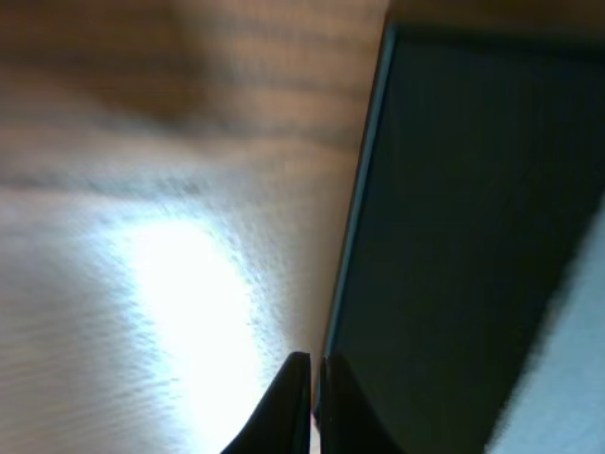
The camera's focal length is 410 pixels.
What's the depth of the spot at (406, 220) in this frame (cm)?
13.1 centimetres
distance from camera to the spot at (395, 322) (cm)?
14.1 centimetres
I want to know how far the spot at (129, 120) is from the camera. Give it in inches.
4.3 inches
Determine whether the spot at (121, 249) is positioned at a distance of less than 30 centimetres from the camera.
yep
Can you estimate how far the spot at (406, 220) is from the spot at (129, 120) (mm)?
86 millimetres
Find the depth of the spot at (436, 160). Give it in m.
0.117 metres
